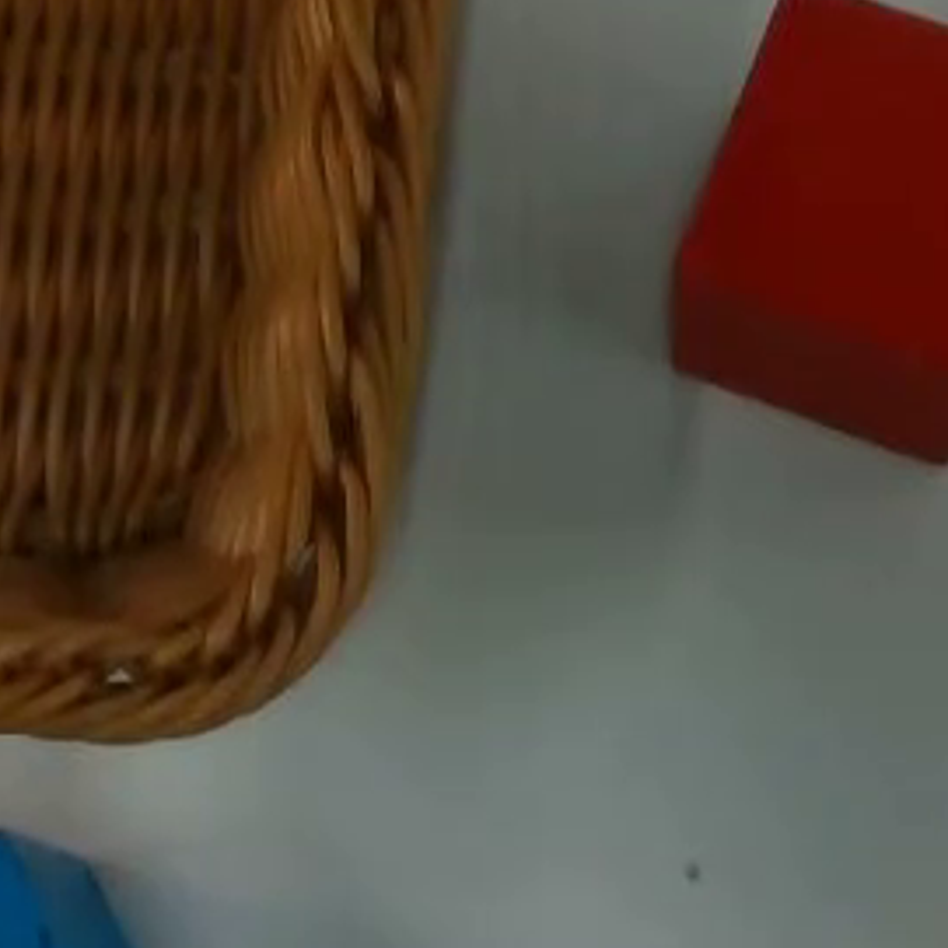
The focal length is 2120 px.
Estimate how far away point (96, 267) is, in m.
0.34
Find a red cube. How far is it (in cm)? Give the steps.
Location: (879, 218)
Endpoints: (794, 414), (947, 27)
Size in the image = √((947 − 794)² + (414 − 27)²) = 416 px
Real size ≈ 6.3 cm
Depth = focal length × real size ÷ size in the image = 2120 × 6.3 ÷ 416 = 32.1 cm
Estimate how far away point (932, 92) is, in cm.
30.8
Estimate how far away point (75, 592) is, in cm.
32.0
